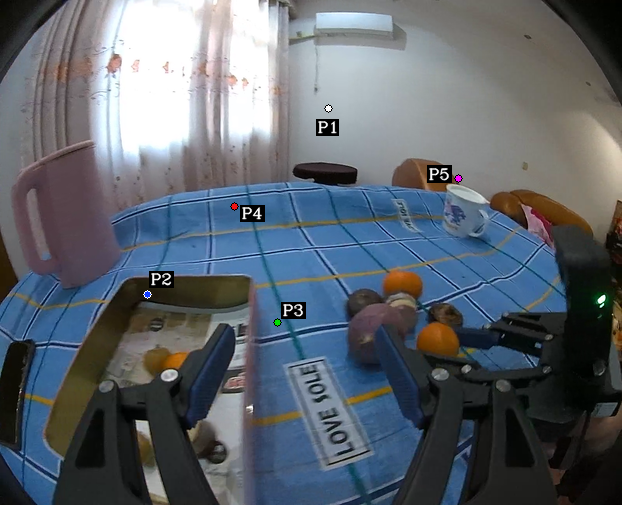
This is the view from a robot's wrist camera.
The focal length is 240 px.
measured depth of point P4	41 centimetres
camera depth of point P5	210 centimetres
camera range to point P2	22 centimetres
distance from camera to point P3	23 centimetres
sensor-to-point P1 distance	212 centimetres
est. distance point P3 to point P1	257 centimetres
